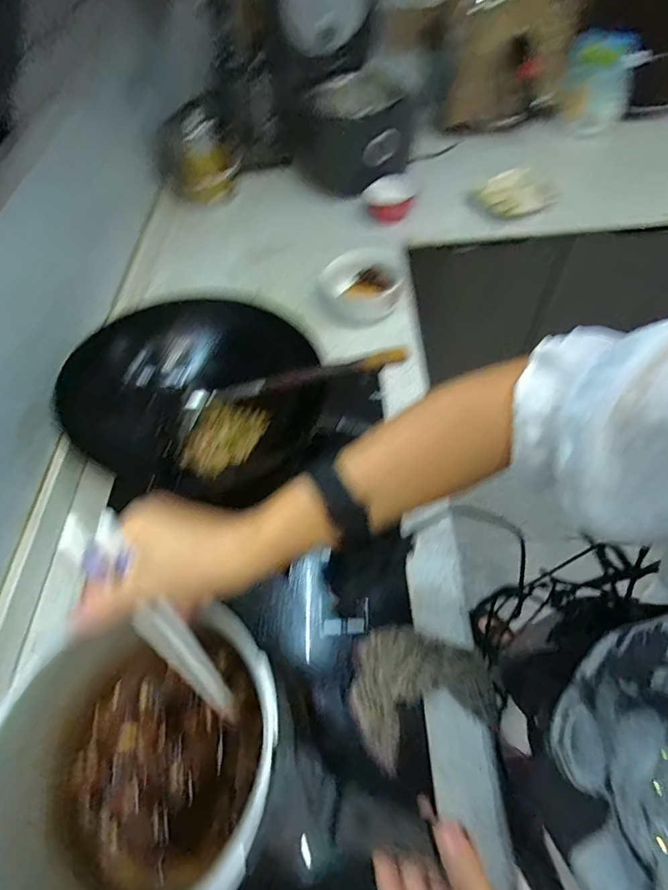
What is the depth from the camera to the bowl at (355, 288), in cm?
87.9
